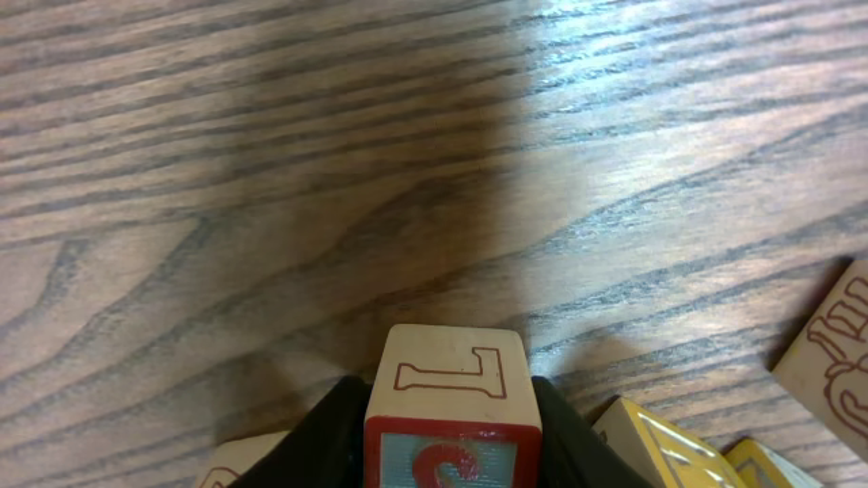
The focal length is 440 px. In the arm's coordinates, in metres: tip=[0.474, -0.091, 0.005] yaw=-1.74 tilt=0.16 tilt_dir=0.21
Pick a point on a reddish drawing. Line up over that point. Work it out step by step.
Reddish drawing: at (483, 380)
Going straight down, the gripper lands at: (430, 400)
Error right in the picture: about 0.010 m
Error up in the picture: about 0.013 m
Picture right, in the arm's axes = (cos(yaw), sin(yaw)) = (cos(-1.74), sin(-1.74)) = (-0.168, -0.986)
Picture up, in the arm's axes = (-sin(yaw), cos(yaw)) = (0.986, -0.168)
Move = error right * picture right + error up * picture up = 0.010 * (-0.168, -0.986) + 0.013 * (0.986, -0.168) = (0.011, -0.012) m
New position = tip + move = (0.474, -0.091) + (0.011, -0.012) = (0.485, -0.103) m
Distance to move = sqrt(0.011^2 + (-0.012)^2) = 0.016 m
Lined up to begin with (within 0.02 m)? 0.016 < 0.02, so yes
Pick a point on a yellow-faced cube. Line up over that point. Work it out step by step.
Yellow-faced cube: at (749, 460)
Going straight down, the gripper lands at: (430, 400)
Error right in the picture: about 0.074 m
Error up in the picture: about -0.017 m
Picture right, in the arm's axes = (cos(yaw), sin(yaw)) = (cos(-1.74), sin(-1.74)) = (-0.168, -0.986)
Picture up, in the arm's axes = (-sin(yaw), cos(yaw)) = (0.986, -0.168)
Move = error right * picture right + error up * picture up = 0.074 * (-0.168, -0.986) + (-0.017) * (0.986, -0.168) = (-0.029, -0.070) m
New position = tip + move = (0.474, -0.091) + (-0.029, -0.070) = (0.445, -0.161) m
Distance to move = sqrt((-0.029)^2 + (-0.070)^2) = 0.076 m
Lined up to begin with (within 0.02 m)? 0.076 >= 0.02, so no
